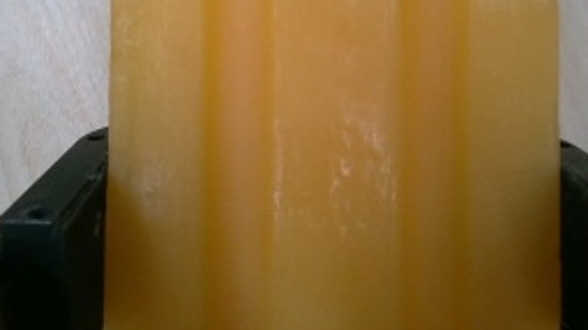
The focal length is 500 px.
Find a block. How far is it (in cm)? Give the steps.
Location: (335, 139)
Edge pixels: (109, 135), (556, 135)
Size in pixels = 556 − 109 = 447 px
Actual size ≈ 6.8 cm
Depth = focal length × actual size / size in pixels = 500 × 6.8 / 447 = 7.6 cm
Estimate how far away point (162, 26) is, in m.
0.075
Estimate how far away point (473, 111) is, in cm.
7.4
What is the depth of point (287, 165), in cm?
7.2
